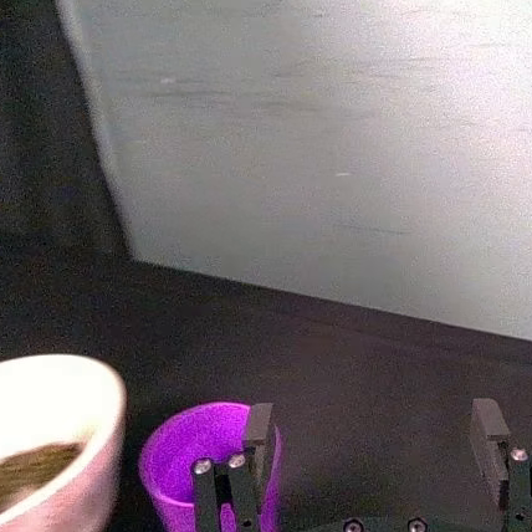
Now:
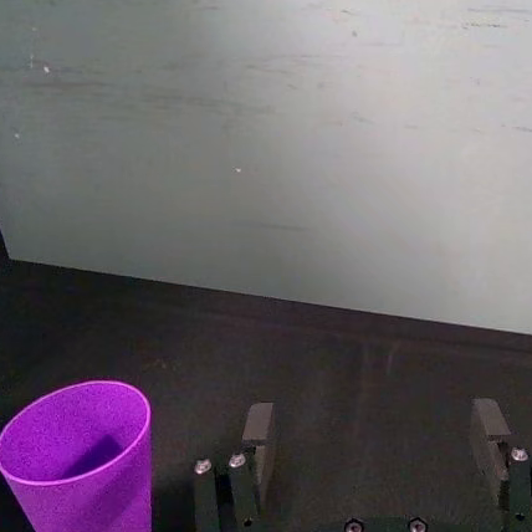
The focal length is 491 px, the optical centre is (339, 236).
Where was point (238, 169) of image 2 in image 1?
[341, 173]
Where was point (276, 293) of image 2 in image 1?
[376, 295]
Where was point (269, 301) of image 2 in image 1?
[374, 314]
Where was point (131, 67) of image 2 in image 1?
[242, 76]
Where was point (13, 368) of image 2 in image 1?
[146, 369]
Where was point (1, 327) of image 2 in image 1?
[135, 328]
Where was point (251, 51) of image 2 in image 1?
[357, 57]
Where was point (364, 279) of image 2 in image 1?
[467, 285]
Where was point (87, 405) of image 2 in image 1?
[216, 424]
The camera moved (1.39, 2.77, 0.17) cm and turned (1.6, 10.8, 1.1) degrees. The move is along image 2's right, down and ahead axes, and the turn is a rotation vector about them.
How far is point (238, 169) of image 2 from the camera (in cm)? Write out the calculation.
In image 1: (341, 173)
Lens distortion: small
Corrected for the turn = (341, 173) rotated by (-1.6, -10.8, -1.1) degrees = (246, 187)
Parallax in y = 187 − 169 = 18 px
Pixels from centre = 187 − 236 = -49 px
Depth = (focal length × move down − pixels from centre × move ahead) ÷ parallax = (491 × 2.77 − (-49) × 0.17) ÷ 18 = (1360.07 − (-8.33)) ÷ 18 = 1368.4 ÷ 18 = 76.0 cm
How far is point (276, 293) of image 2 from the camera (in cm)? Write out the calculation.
In image 1: (376, 295)
Lens distortion: small
Corrected for the turn = (376, 295) rotated by (-1.6, -10.8, -1.1) degrees = (284, 309)
Parallax in y = 309 − 293 = 16 px
Pixels from centre = 309 − 236 = 73 px
Depth = (focal length × move down − pixels from centre × move ahead) ÷ parallax = (491 × 2.77 − 73 × 0.17) ÷ 16 = (1360.07 − 12.41) ÷ 16 = 1347.66 ÷ 16 = 84.2 cm
